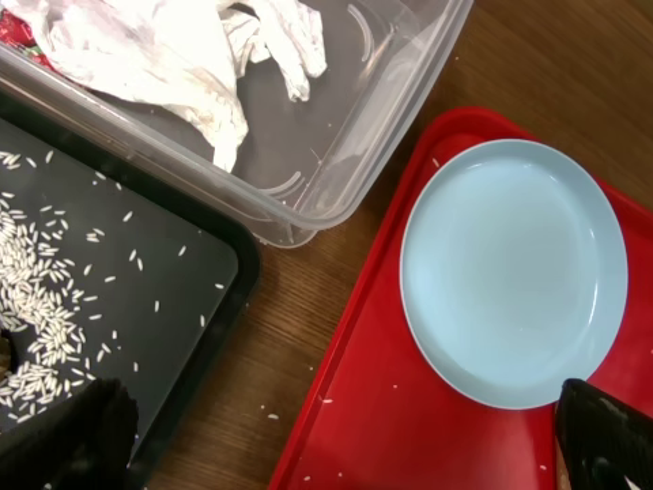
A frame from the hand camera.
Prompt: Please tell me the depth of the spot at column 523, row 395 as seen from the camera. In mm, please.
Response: 301 mm

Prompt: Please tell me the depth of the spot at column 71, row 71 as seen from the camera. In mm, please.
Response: 237 mm

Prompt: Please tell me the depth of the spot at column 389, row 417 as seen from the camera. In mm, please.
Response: 289 mm

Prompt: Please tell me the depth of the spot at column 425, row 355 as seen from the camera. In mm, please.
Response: 280 mm

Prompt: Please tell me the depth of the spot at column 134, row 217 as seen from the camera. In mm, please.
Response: 258 mm

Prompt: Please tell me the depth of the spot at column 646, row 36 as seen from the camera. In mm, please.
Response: 367 mm

